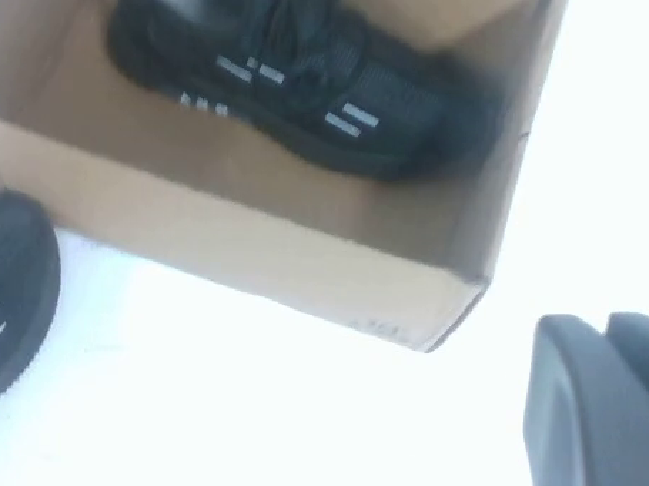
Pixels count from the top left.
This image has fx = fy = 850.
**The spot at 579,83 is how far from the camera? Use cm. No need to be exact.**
61cm or so.

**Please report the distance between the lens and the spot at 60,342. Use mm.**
Depth: 480mm.

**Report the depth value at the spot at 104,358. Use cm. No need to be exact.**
It's 48cm away.

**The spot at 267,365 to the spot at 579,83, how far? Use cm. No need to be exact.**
They're about 30cm apart.

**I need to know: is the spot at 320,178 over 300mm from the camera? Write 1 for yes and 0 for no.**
1

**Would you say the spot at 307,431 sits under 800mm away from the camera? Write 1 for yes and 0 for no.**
1

